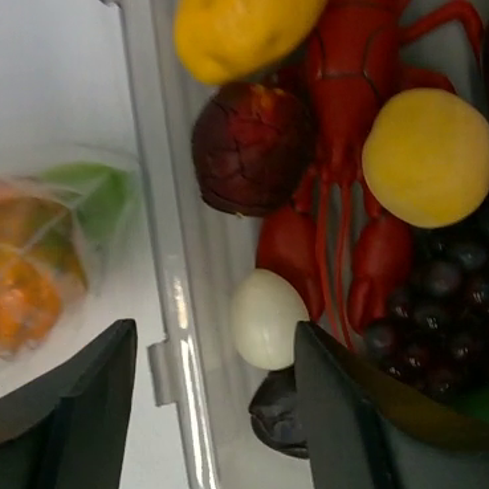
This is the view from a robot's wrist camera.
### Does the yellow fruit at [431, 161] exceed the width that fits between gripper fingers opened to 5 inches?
No.

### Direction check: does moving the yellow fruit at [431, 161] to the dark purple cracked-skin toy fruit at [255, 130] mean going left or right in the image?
left

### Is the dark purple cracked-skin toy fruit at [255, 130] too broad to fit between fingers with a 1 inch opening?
Yes.

